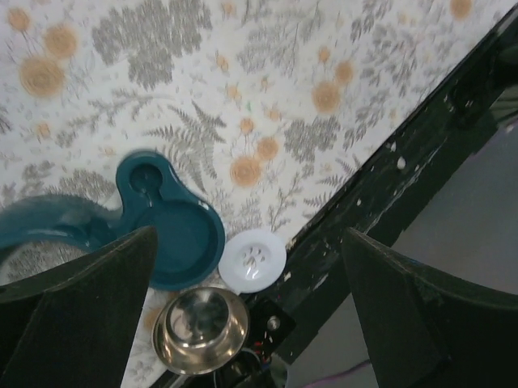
right of the claw: the steel bowl @ column 200, row 331? Write 1 for yes and 0 for no.
Answer:
0
Along the tool's pointing axis, how far past the tip is the steel bowl @ column 200, row 331? [millimeters] Number only.
Answer:
47
